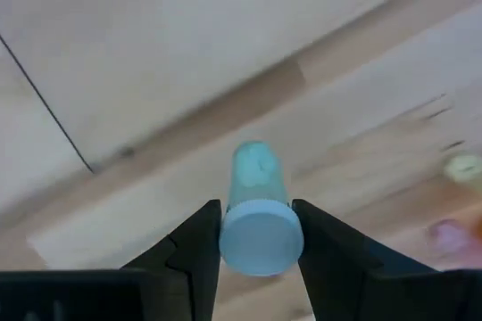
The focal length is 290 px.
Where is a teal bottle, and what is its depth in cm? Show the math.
Pixel: (258, 218)
Opposite edges: (228, 204), (296, 214)
Size in the image = √((296 - 228)² + (214 - 204)²) = 69 px
Real size ≈ 2.2 cm
Distance from the camera = focal length × real size / size in the image = 290 × 2.2 / 69 = 9.2 cm
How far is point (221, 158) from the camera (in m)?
0.219
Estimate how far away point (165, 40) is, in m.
0.188
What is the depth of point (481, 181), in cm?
20.7
